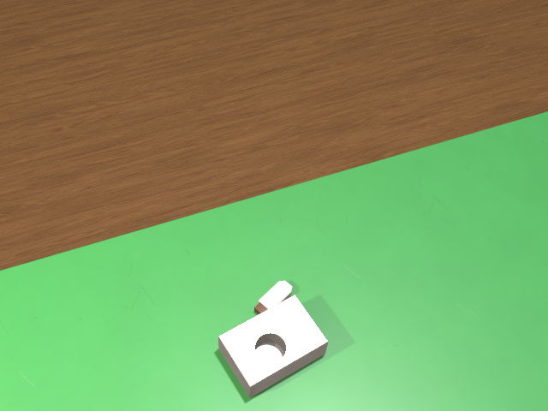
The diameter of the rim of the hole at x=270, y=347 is 0.031 metres.
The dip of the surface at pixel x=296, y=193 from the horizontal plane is 0°.
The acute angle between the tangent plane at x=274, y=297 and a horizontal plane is 0°.
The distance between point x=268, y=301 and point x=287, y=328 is 0.048 metres.
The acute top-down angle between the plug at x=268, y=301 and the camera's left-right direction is 47°.
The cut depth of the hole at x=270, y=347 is 0.022 metres.
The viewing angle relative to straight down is 34°.
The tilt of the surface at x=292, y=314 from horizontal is 0°.
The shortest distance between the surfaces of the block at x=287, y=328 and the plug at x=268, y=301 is 0.004 metres.
